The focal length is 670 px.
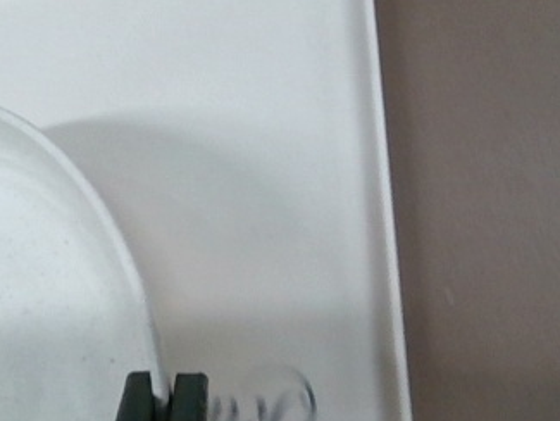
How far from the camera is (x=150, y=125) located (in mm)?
235

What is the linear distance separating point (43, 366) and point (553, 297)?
15.5cm

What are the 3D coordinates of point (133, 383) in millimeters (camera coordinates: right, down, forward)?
(-34, 39, 152)

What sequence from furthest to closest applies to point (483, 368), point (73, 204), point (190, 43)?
point (190, 43)
point (483, 368)
point (73, 204)

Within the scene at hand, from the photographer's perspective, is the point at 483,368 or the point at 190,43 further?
the point at 190,43

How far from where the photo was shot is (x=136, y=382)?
15.3 centimetres

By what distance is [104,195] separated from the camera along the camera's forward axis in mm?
236

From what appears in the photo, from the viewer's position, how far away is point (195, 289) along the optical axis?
0.227 metres

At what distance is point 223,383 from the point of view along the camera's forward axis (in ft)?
0.730

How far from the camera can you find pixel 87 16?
0.245 meters

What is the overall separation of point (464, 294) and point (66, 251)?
12.4 centimetres

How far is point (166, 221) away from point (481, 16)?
0.414 ft

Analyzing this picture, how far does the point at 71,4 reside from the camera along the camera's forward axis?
24.7cm

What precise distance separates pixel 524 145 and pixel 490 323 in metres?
0.057

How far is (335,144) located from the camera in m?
0.223

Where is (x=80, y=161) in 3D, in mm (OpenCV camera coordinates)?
(-74, -18, 239)

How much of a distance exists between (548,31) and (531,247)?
0.069 m

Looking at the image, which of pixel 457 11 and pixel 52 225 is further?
pixel 457 11

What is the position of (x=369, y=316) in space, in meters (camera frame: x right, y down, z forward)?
(0.028, 0.033, 0.217)

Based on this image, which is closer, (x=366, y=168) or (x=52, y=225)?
(x=52, y=225)

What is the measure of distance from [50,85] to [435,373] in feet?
0.553

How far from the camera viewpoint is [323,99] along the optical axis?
0.739 feet

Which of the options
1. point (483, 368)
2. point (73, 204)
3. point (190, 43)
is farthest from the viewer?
point (190, 43)
